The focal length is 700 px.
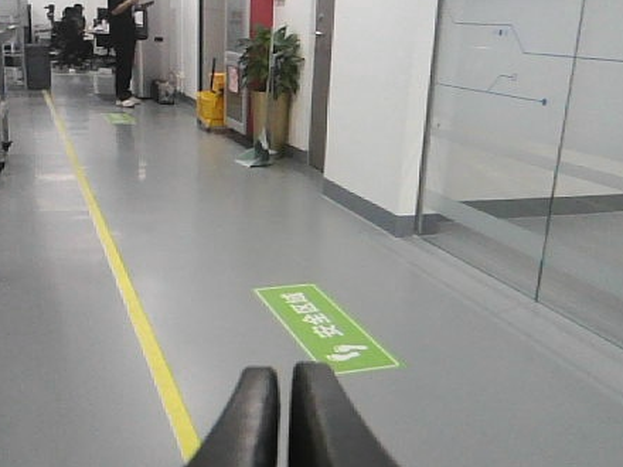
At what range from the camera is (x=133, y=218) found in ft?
11.848

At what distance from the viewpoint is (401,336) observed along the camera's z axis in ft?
7.898

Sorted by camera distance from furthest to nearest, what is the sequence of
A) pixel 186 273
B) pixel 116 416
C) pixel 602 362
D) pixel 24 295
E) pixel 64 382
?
pixel 186 273 → pixel 24 295 → pixel 602 362 → pixel 64 382 → pixel 116 416

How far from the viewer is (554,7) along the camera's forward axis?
270.8 centimetres

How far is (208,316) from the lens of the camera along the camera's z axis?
244.8cm

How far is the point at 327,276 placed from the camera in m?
2.996

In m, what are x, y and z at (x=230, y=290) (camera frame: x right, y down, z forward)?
(-0.318, 0.226, 2.735)

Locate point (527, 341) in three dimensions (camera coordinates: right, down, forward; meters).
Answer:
(0.741, 0.373, 2.437)

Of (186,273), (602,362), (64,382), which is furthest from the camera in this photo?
(186,273)

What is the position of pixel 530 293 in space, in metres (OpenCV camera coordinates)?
(0.898, 0.248, 2.914)

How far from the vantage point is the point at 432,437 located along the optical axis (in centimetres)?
182.5

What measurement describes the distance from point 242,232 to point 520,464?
2.068 metres

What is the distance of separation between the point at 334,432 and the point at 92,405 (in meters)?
1.872

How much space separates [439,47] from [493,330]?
1530mm

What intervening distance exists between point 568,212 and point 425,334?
76.9 centimetres

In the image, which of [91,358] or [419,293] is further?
[419,293]

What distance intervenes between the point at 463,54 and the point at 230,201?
5.278 feet

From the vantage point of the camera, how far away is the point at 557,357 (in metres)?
2.331

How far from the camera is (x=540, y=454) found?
178.3cm

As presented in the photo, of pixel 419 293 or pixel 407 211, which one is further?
pixel 407 211

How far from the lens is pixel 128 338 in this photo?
2.229 meters

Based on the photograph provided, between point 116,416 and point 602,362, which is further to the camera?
point 602,362

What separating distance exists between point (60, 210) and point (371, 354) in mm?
2191
